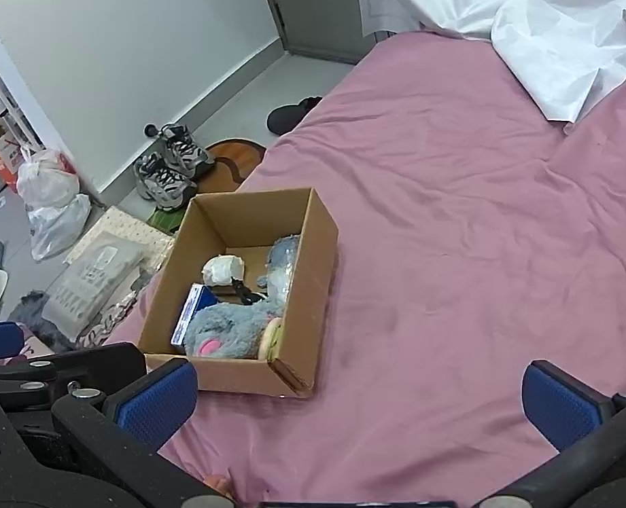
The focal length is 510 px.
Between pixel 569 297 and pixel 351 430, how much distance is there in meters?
0.25

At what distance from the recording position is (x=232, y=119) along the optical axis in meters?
1.69

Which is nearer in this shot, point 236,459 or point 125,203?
point 236,459

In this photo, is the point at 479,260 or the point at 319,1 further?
the point at 319,1

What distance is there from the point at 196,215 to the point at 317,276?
17.0 cm

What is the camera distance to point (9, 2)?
3.486ft

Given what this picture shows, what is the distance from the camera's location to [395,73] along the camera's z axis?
775 millimetres

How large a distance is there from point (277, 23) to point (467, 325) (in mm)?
1668

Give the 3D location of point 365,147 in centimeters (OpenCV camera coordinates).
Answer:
(7.1, -14.7, 68.2)

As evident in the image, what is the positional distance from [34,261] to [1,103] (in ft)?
1.76

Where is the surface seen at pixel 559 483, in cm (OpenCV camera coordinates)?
(3.3, 3.2, 5.9)

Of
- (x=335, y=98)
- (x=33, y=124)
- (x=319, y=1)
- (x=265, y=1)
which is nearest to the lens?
(x=335, y=98)

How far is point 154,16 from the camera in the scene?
1.43m

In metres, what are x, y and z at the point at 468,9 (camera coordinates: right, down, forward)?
(0.266, -0.429, 0.783)

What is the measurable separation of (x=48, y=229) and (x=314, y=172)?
112.6cm

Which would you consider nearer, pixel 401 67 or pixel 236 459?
pixel 236 459

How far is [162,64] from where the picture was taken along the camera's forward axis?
1.53 m

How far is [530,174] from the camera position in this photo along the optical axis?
0.57 metres

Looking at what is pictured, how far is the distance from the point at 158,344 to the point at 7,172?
5.351ft

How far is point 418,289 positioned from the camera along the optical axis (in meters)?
0.52

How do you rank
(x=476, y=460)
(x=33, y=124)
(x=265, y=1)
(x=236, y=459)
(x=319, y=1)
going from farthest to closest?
1. (x=265, y=1)
2. (x=319, y=1)
3. (x=33, y=124)
4. (x=236, y=459)
5. (x=476, y=460)

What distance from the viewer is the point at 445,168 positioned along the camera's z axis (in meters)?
0.61

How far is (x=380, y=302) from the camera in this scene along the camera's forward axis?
52.6 centimetres
